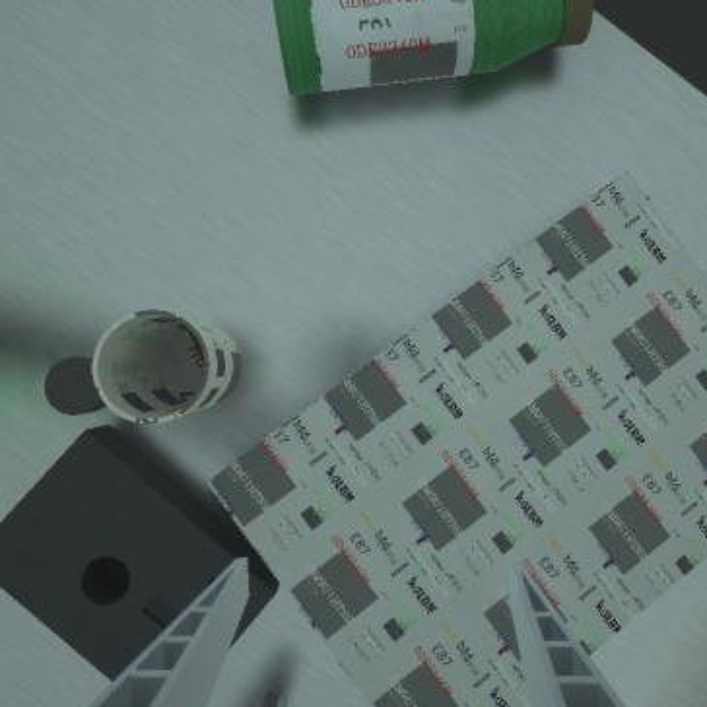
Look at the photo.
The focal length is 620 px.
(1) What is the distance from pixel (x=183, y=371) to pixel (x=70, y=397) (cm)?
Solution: 5
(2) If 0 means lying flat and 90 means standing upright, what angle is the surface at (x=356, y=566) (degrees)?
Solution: 0
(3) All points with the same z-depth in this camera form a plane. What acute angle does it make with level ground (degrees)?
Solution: 1
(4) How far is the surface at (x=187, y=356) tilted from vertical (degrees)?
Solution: 90
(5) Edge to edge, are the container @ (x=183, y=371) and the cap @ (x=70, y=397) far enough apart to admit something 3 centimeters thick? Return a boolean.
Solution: False
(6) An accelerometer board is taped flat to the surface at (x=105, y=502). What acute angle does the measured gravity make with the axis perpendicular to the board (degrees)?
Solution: 0
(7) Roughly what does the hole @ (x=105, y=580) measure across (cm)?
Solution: 2
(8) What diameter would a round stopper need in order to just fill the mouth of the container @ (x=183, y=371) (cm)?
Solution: 4
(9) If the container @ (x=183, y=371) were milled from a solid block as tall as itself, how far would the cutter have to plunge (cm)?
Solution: 7
